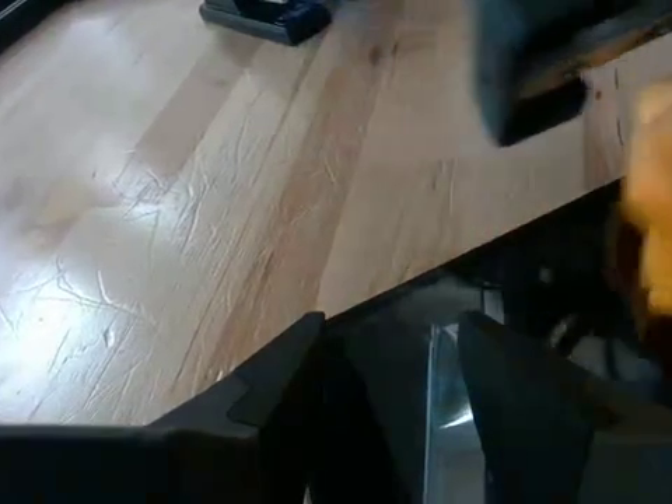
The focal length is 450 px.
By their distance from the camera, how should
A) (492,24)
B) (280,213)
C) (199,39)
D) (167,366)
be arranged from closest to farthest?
(492,24) < (167,366) < (280,213) < (199,39)

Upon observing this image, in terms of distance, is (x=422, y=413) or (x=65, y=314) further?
(x=65, y=314)

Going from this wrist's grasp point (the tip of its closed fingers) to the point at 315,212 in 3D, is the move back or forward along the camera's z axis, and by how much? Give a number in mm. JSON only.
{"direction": "forward", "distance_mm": 49}

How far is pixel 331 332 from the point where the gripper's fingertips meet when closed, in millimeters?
19

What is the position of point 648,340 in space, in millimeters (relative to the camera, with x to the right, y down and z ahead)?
(66, 19, 93)

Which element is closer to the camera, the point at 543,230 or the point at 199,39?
the point at 543,230

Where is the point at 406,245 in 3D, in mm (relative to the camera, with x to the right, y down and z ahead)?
(21, -2, 136)

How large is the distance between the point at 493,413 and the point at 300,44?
216 mm

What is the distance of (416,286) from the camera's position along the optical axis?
123 mm

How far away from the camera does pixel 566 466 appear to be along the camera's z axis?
61 mm

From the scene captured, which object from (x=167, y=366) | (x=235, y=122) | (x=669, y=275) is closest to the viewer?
(x=669, y=275)

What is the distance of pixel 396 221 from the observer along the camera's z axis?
0.143 meters

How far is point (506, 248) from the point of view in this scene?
121mm

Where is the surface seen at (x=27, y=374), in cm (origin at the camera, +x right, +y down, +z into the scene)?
(-10.2, 4.0, 15.1)

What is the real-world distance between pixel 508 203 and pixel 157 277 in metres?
0.120

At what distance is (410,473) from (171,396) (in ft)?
0.232

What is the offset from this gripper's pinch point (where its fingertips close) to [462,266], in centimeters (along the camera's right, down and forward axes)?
(2.1, -1.6, 1.4)

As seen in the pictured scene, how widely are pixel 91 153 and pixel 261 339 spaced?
0.537 ft

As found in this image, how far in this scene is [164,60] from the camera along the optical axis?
0.912 feet

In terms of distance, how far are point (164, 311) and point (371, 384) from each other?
78 millimetres

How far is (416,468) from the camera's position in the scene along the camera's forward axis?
3.73 inches

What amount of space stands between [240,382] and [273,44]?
22.5 centimetres

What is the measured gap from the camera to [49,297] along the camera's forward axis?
17.2 cm

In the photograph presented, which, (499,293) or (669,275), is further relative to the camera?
(499,293)

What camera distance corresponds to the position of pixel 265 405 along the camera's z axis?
62 mm

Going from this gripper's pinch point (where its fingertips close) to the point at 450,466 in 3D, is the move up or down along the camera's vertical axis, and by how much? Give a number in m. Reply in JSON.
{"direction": "down", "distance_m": 0.025}

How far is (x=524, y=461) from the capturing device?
7.1 cm
